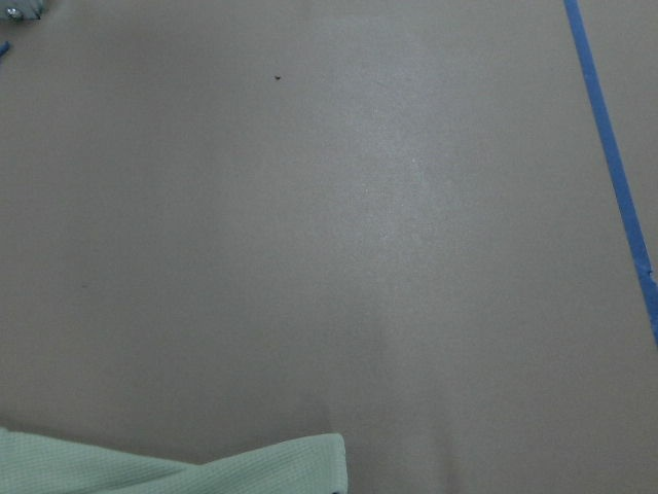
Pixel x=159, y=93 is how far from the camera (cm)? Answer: Approx. 31.0 centimeters.
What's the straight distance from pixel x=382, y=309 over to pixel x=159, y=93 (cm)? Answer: Approx. 20.0 centimeters.
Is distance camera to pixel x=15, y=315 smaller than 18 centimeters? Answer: No.
